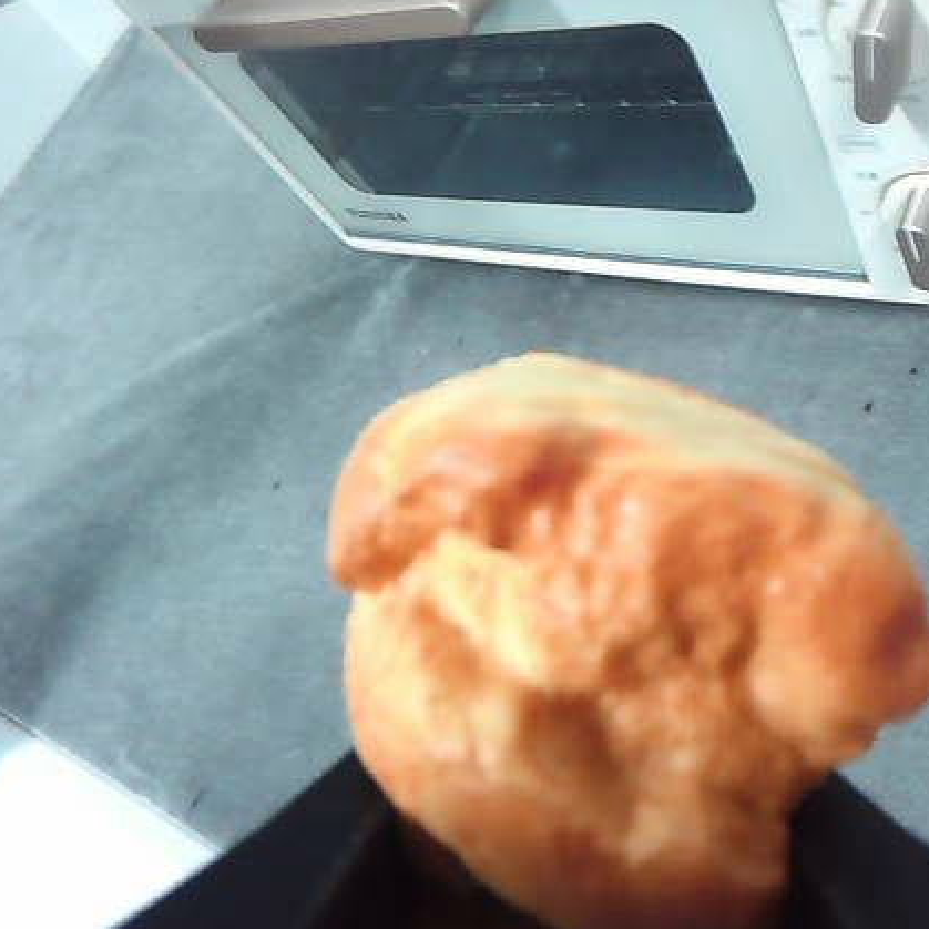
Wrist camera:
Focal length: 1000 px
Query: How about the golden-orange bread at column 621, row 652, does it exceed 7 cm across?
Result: Nope.
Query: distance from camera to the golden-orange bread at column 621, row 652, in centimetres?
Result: 7.7
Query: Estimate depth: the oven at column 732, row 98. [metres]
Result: 0.321
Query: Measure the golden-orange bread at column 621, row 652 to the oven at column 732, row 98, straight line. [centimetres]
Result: 28.2
